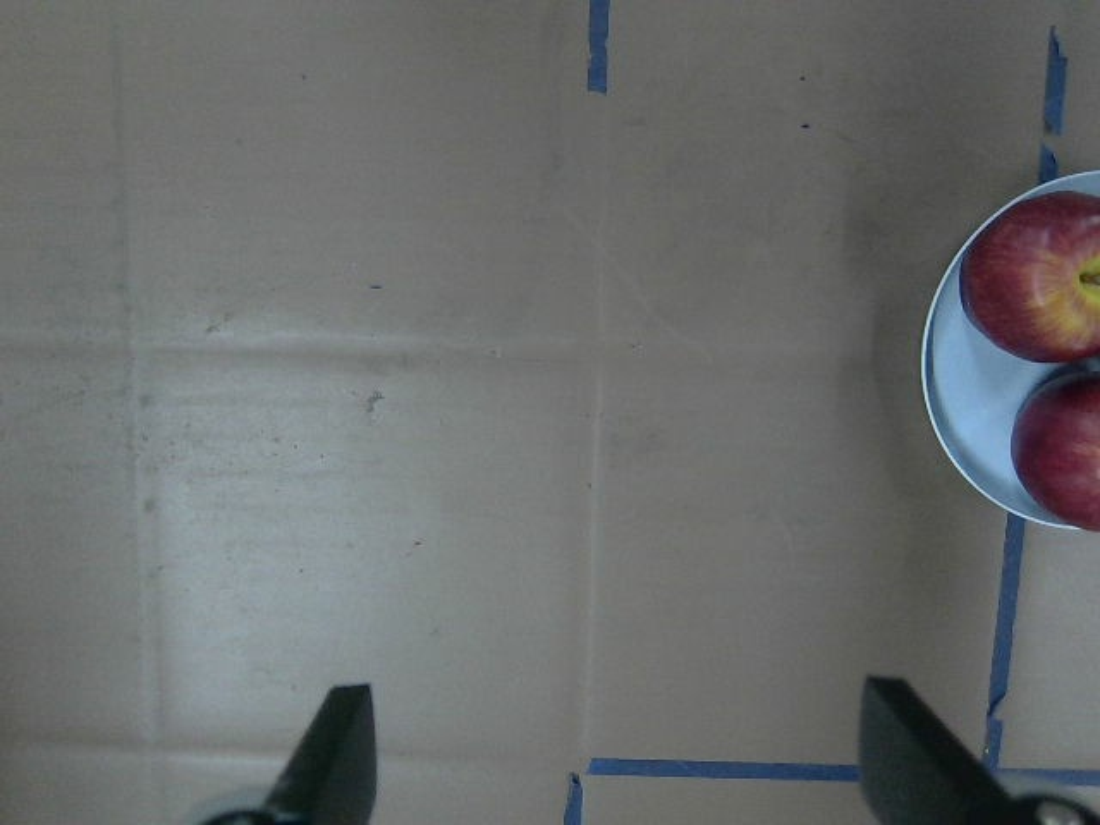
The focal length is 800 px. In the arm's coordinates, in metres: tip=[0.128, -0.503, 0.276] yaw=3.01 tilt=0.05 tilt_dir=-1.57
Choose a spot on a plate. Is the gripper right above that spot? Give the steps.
Plate: pixel (980, 385)
Spot straight below the gripper: (583, 491)
Offset right in the picture ≈ 0.208 m
Offset up in the picture ≈ 0.055 m
Picture right, in the arm's axes = (cos(yaw), sin(yaw)) = (cos(3.01), sin(3.01)) = (-0.991, 0.131)
Picture up, in the arm's axes = (-sin(yaw), cos(yaw)) = (-0.131, -0.991)
Move = offset right * picture right + offset up * picture up = 0.208 * (-0.991, 0.131) + 0.055 * (-0.131, -0.991) = (-0.213, -0.027) m
New position = tip + move = (0.128, -0.503) + (-0.213, -0.027) = (-0.085, -0.530) m
Distance to move = sqrt((-0.213)^2 + (-0.027)^2) = 0.215 m
Lined up (within 0.02 m)? 0.215 >= 0.02, so no
